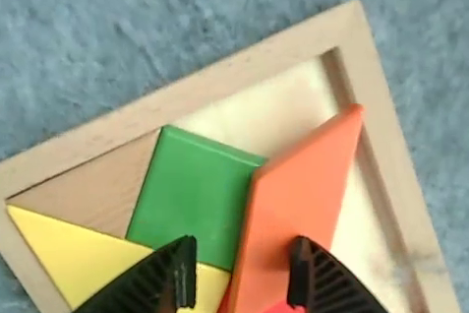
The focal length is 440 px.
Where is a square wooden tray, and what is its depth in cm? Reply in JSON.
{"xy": [258, 99], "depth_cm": 12.8}
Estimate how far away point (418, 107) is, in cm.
13.4
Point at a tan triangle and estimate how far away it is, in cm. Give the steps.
Position in the image: (93, 196)
Edges: (81, 165), (114, 235)
Apparent size = sqrt((114 - 81)^2 + (235 - 165)^2) = 77 px
Actual size ≈ 2.3 cm
Distance from the camera = focal length * actual size / apparent size = 440 * 2.3 / 77 = 13.1 cm
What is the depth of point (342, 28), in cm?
11.7
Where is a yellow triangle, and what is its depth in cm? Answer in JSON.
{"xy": [83, 259], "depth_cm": 13.1}
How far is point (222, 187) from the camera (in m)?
0.126
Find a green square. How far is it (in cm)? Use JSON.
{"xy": [197, 183], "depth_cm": 12.5}
